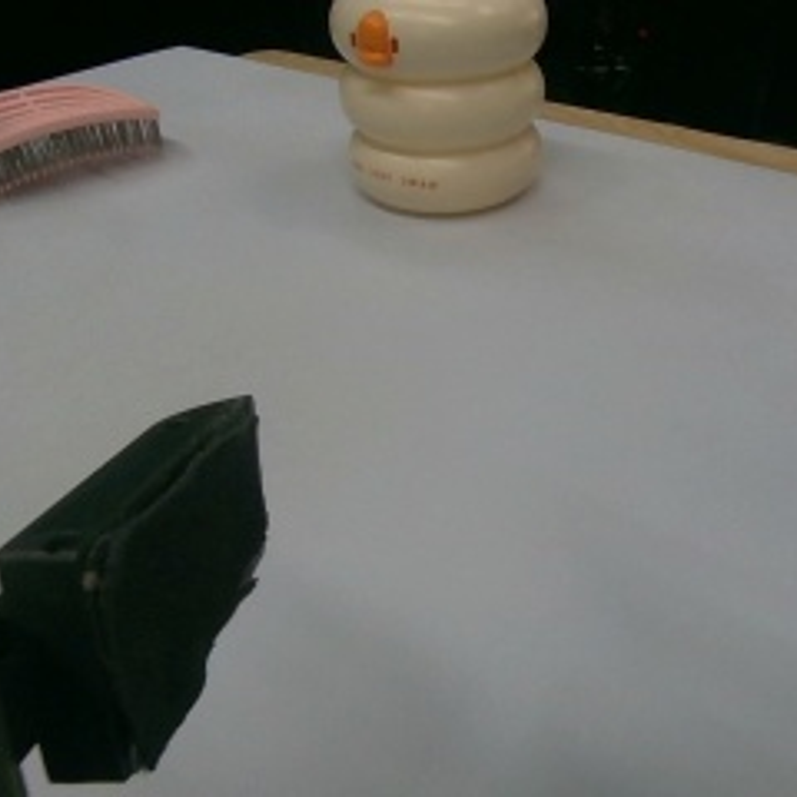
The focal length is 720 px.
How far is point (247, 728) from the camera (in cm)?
16.1
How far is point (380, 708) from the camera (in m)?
0.164
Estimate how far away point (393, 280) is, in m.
0.315
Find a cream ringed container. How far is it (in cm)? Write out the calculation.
Position in the image: (443, 104)
Edge pixels: (343, 107), (539, 107)
Size in the image = 539 - 343 = 196 px
Physical size ~ 9.4 cm
Distance from the camera = focal length * physical size / size in the image = 720 * 9.4 / 196 = 34.5 cm
